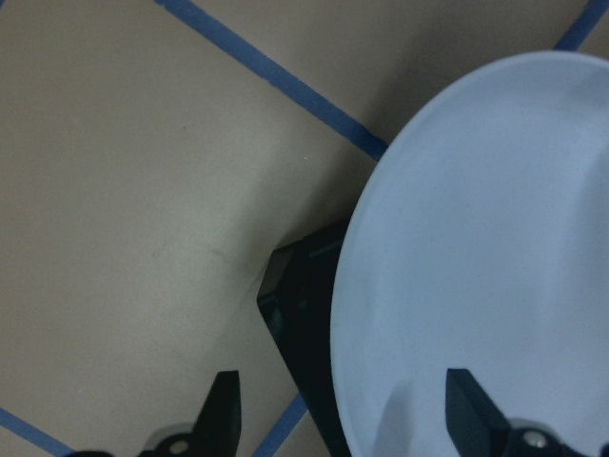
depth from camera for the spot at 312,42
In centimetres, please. 20.8
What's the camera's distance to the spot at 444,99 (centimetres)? 15.2
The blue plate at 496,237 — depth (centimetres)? 19.5
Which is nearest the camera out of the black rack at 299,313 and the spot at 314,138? black rack at 299,313
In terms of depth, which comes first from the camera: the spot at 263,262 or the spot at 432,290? spot at 432,290
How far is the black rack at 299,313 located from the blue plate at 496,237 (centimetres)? 9.3
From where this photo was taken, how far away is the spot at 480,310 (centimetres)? 20.0
